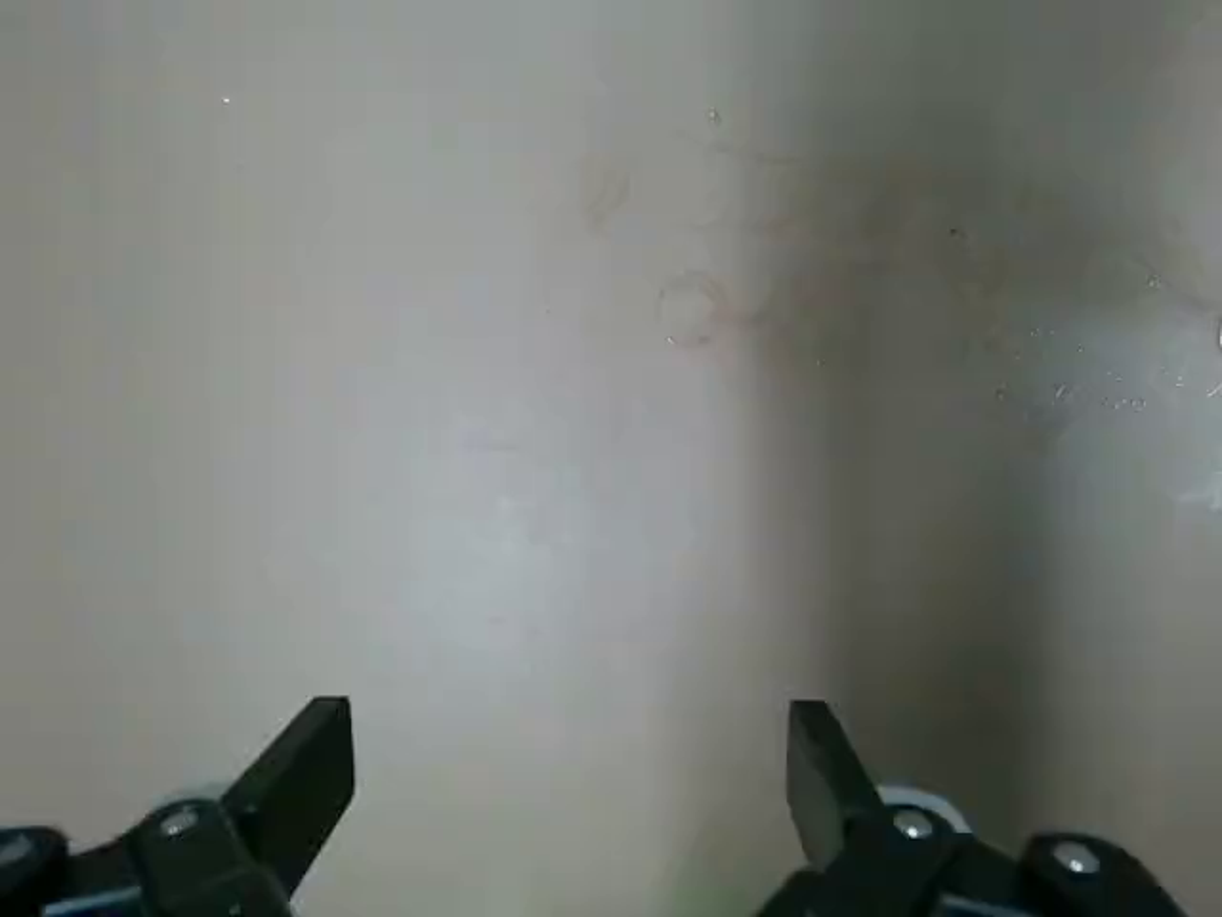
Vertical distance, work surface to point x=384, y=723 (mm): 0
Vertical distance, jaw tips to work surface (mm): 431
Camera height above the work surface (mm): 576
